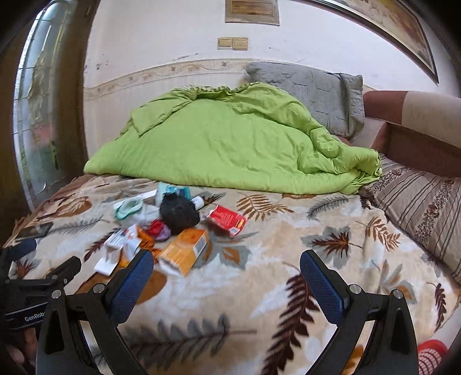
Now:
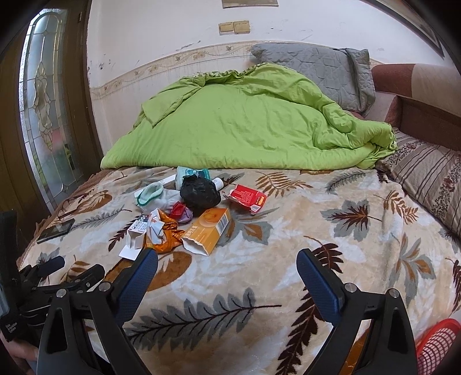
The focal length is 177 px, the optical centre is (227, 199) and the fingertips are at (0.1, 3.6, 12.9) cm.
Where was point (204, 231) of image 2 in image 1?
[181, 252]
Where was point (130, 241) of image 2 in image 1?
[106, 254]
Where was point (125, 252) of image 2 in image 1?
[100, 266]
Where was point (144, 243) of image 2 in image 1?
[119, 259]
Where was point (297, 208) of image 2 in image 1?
[277, 234]
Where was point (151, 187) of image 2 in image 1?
[131, 201]
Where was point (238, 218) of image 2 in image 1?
[217, 240]
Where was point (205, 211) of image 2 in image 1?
[183, 231]
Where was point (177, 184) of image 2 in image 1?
[157, 200]
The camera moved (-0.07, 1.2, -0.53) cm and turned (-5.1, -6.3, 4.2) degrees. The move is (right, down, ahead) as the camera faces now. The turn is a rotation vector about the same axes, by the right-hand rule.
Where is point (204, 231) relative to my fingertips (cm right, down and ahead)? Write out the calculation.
Match in image 1: (181, 252)
Lens distortion: small
With the camera's turn undone = (181, 252) rotated by (5.1, 6.3, -4.2) degrees = (205, 237)
Disparity in y = 237 - 231 = 6 px, too small to triangulate
Depth by eye: about 29.1 cm
Right of the camera: about -3.9 cm
Down from the camera: about 5.4 cm
Offset = (right, down, depth) - fingertips = (-3.9, 5.4, 29.1) - (0.1, 3.6, 12.9) = (-4.0, 1.8, 16.2) cm
Would closing now pinch that exact spot? no
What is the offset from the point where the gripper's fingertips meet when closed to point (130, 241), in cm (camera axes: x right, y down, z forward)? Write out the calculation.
Match in image 1: (106, 254)
Lens distortion: too large to triangulate
Depth by eye: about 26.6 cm
Right of the camera: about -16.8 cm
Down from the camera: about 7.3 cm
Offset = (right, down, depth) - fingertips = (-16.8, 7.3, 26.6) - (0.1, 3.6, 12.9) = (-16.9, 3.7, 13.7) cm
Would closing now pinch that exact spot? no
